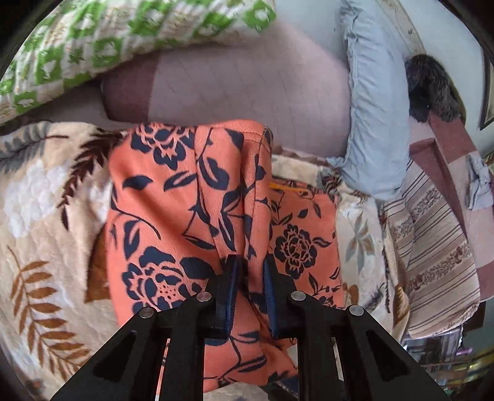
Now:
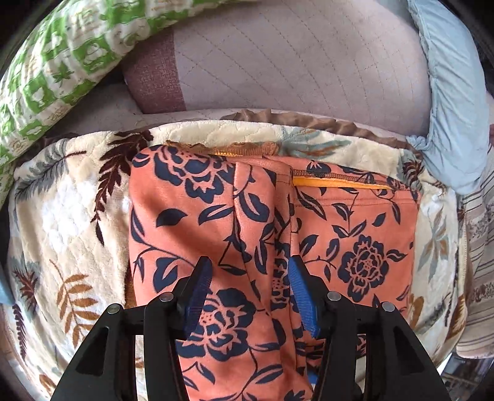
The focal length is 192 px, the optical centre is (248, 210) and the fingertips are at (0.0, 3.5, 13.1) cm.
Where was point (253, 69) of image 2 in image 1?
[209, 96]
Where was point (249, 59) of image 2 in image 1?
[208, 88]
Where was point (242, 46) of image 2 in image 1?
[206, 76]
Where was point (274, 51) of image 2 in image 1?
[229, 84]
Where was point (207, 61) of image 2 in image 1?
[176, 84]
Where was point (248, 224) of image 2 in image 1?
[209, 192]
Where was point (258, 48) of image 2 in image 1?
[217, 80]
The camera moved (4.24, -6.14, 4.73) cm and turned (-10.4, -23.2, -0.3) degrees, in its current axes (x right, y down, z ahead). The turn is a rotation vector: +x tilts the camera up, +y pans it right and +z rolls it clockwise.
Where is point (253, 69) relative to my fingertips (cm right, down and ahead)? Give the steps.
In image 1: (209, 96)
Lens distortion: too large to triangulate
Depth by eye ≈ 22.7 cm
Right of the camera ≈ 0.7 cm
Down from the camera ≈ -20.8 cm
From the fingertips = (right, down, depth) - fingertips = (0.7, -20.8, 22.7) - (0.0, 3.5, 13.1) = (0.7, -24.3, 9.6) cm
Would the fingertips close on that exact spot? no
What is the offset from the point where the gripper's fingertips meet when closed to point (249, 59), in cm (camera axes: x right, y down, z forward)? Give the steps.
In image 1: (208, 88)
Lens distortion: too large to triangulate
Depth by eye ≈ 21.1 cm
Right of the camera ≈ 0.1 cm
Down from the camera ≈ -21.5 cm
From the fingertips = (right, down, depth) - fingertips = (0.1, -21.5, 21.1) - (0.0, 3.5, 13.1) = (0.1, -25.0, 8.0) cm
Would the fingertips close on that exact spot? no
